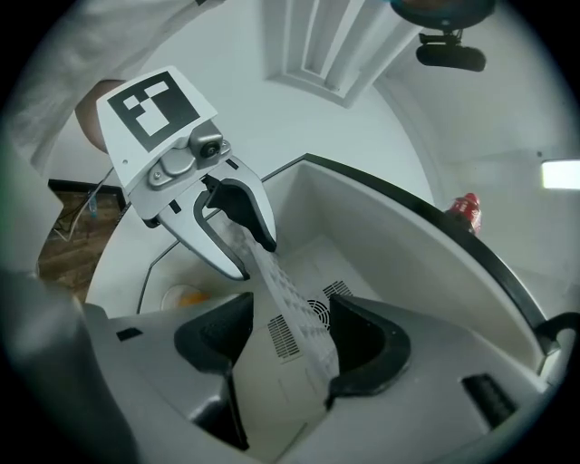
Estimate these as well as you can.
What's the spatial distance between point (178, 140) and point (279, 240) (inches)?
about 11.0 inches
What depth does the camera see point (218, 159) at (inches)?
about 4.5 inches
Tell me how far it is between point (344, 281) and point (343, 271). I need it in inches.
about 0.9 inches
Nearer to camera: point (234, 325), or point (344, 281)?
point (234, 325)
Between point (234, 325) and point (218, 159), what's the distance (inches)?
about 5.4 inches
